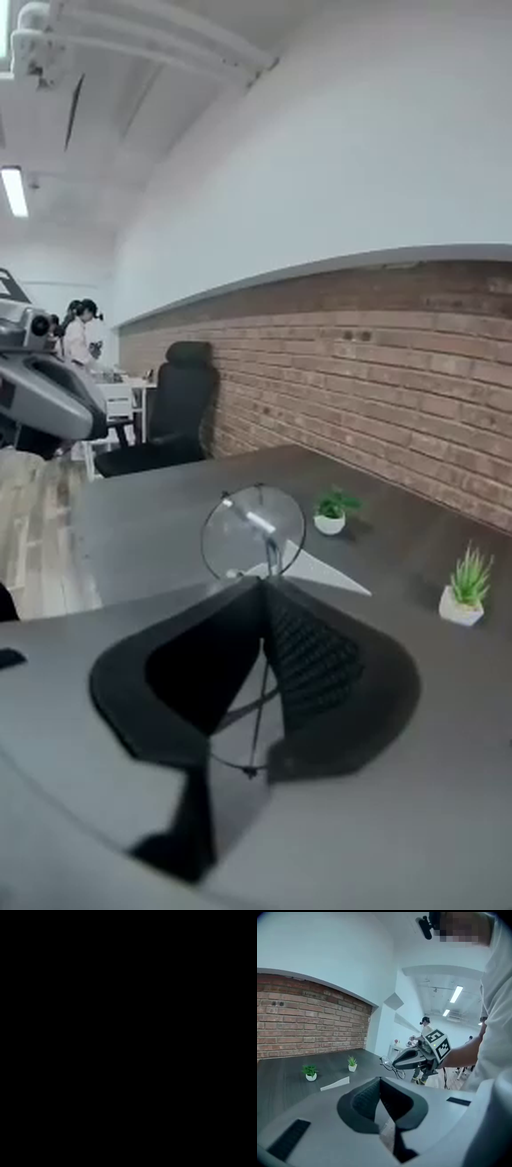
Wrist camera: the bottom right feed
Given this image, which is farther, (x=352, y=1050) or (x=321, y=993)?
(x=352, y=1050)

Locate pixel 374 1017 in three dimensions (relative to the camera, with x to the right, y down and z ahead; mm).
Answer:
(-143, -326, 1094)

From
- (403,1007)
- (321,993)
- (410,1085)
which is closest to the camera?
(410,1085)

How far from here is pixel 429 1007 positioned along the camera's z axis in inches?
168.60

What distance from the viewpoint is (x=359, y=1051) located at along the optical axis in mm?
944

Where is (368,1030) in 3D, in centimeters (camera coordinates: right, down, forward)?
(-25.3, -14.6, 115.6)

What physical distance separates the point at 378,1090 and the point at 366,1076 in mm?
457

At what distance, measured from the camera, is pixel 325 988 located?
52.2 centimetres

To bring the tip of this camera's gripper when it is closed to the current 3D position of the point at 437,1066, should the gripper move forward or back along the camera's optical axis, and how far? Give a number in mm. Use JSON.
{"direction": "forward", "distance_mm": 114}

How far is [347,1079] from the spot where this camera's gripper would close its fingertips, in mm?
363

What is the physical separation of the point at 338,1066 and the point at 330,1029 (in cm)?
41.7

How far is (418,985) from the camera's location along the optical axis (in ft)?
8.128

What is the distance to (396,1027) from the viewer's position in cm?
204.6

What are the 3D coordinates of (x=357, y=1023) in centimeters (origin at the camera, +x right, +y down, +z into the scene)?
(-36.3, -21.3, 95.9)

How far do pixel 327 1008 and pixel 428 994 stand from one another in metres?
3.968

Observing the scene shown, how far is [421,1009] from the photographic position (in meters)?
3.897

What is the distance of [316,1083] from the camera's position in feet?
0.945

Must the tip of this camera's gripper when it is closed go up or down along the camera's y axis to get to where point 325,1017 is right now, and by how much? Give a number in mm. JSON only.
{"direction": "up", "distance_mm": 284}

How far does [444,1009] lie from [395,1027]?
4295 mm

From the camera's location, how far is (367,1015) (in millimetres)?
1071

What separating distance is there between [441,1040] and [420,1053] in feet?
0.268

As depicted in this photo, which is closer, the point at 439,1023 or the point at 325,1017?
the point at 325,1017

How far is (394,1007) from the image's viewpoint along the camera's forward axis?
122.4cm

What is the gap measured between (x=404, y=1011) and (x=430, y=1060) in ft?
6.046

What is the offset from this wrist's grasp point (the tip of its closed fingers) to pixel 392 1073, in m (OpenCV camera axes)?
(0.070, 0.234, 0.505)

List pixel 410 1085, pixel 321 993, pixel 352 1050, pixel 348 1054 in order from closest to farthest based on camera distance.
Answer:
1. pixel 410 1085
2. pixel 321 993
3. pixel 348 1054
4. pixel 352 1050

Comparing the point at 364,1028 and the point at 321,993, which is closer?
the point at 321,993
